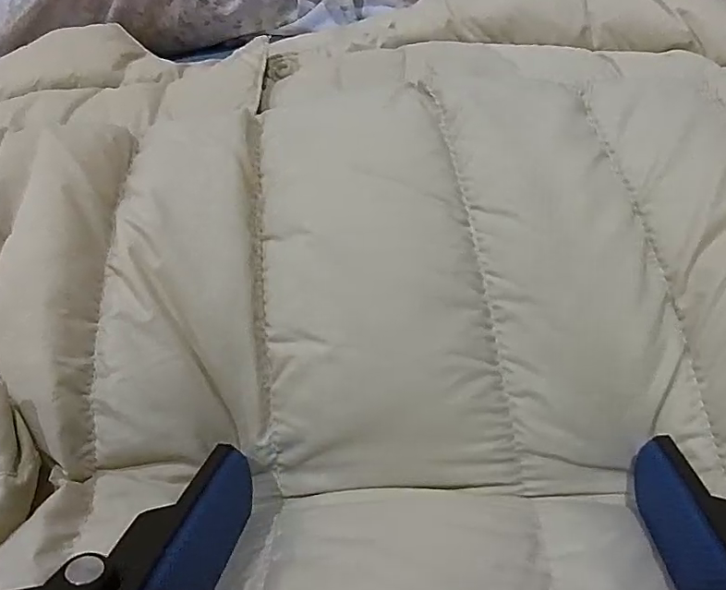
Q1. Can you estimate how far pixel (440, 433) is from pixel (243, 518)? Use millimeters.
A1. roughly 43 mm

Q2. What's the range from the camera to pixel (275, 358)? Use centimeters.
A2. 12.7 cm.

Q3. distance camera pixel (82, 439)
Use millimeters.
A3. Approximately 119 mm.

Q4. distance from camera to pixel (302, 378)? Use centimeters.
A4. Approximately 12.4 cm.

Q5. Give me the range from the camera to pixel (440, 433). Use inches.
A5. The depth is 4.4 in.

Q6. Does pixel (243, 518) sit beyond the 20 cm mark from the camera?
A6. No

